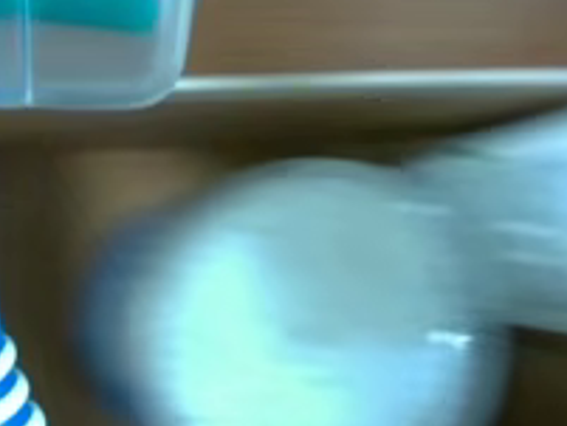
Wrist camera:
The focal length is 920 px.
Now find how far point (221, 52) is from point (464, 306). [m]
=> roughly 0.115 m
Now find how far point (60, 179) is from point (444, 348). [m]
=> roughly 0.116 m
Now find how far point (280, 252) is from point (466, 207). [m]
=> roughly 0.062 m
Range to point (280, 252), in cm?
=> roughly 20.2 cm
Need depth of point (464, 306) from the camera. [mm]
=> roughly 220 mm
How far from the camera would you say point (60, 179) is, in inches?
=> roughly 10.4 in
